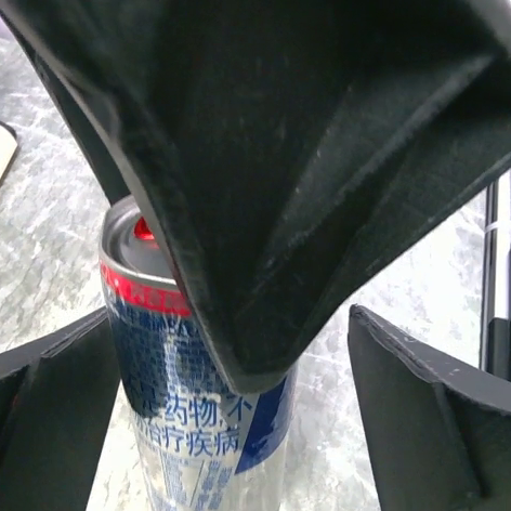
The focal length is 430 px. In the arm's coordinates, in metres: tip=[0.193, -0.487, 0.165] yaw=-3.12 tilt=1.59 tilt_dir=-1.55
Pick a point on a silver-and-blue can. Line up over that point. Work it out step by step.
Silver-and-blue can: pixel (211, 443)
Where the gripper would land: (243, 445)
Offset right in the picture ≈ -0.005 m
Offset up in the picture ≈ -0.048 m
Picture right, in the arm's axes = (cos(yaw), sin(yaw)) = (cos(-3.12), sin(-3.12)) = (-1.000, -0.022)
Picture up, in the arm's axes = (-sin(yaw), cos(yaw)) = (0.022, -1.000)
Move = offset right * picture right + offset up * picture up = -0.005 * (-1.000, -0.022) + (-0.048) * (0.022, -1.000) = (0.004, 0.048) m
Goal = tip + move = (0.193, -0.487) + (0.004, 0.048) = (0.197, -0.439) m
Distance to move = sqrt(0.004^2 + 0.048^2) = 0.048 m
Lined up already (within 0.02 m)? 0.048 >= 0.02, so no
